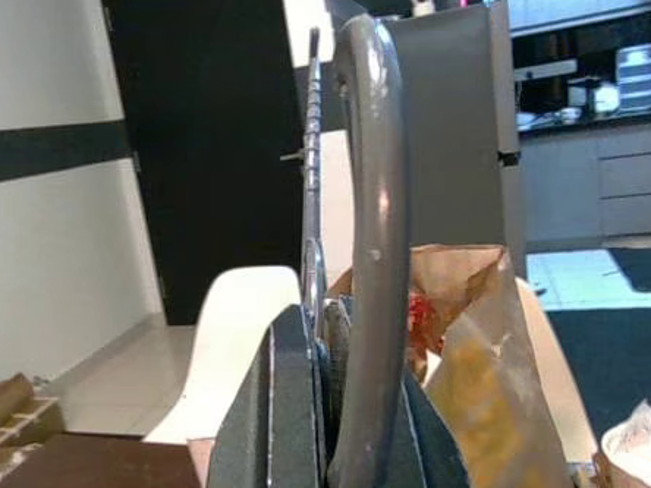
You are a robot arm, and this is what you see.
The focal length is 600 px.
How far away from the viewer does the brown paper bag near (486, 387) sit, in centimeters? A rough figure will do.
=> The range from the camera to the brown paper bag near (486, 387) is 39 cm.
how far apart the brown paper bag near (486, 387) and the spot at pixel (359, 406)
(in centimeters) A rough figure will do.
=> A straight line from the brown paper bag near (486, 387) to the spot at pixel (359, 406) would be 34 cm long.
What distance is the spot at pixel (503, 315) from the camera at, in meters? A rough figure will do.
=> Relative to the camera, the spot at pixel (503, 315) sits at a depth of 0.43 m.
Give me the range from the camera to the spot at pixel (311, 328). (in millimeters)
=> Seen from the camera, the spot at pixel (311, 328) lies at a depth of 98 mm.
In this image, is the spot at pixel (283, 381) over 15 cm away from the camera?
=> no
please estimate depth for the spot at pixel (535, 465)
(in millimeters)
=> The spot at pixel (535, 465) has a depth from the camera of 404 mm.
